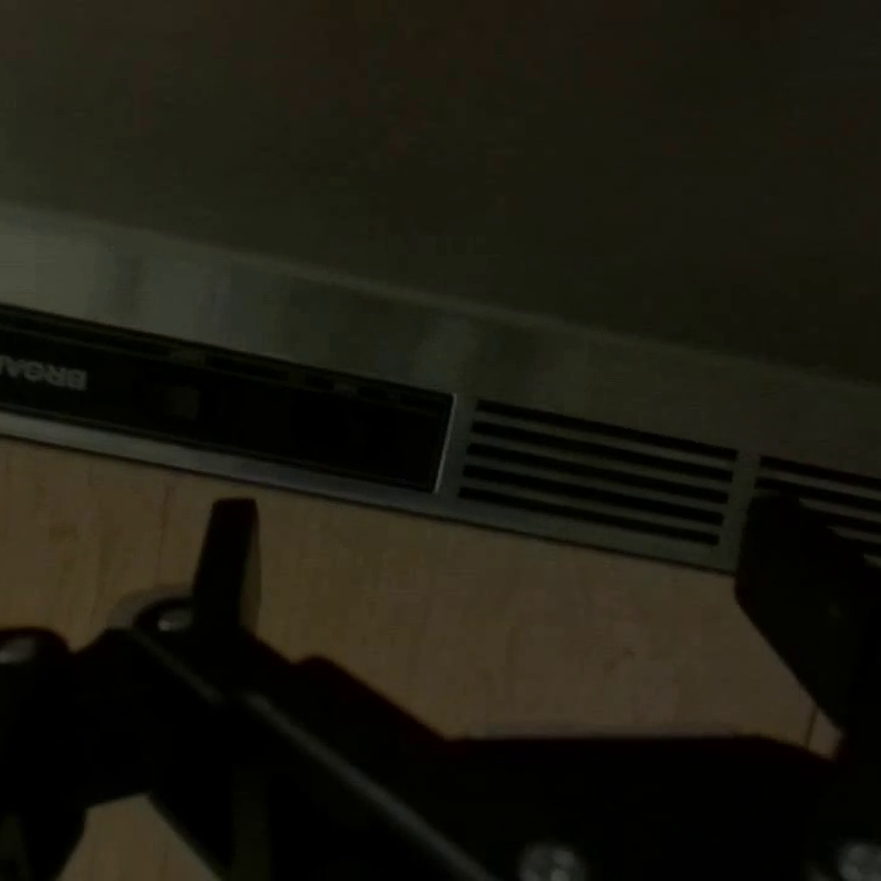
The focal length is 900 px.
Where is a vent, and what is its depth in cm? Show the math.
Pixel: (554, 466)
Opposite edges: (467, 449), (728, 501)
Apparent size = √((728 − 467)² + (501 − 449)²) = 266 px
Physical size ≈ 8.1 cm
Depth = focal length × physical size ÷ apparent size = 900 × 8.1 ÷ 266 = 27.4 cm
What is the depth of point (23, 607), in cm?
26.4
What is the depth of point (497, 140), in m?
0.186
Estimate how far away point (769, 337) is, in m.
0.248
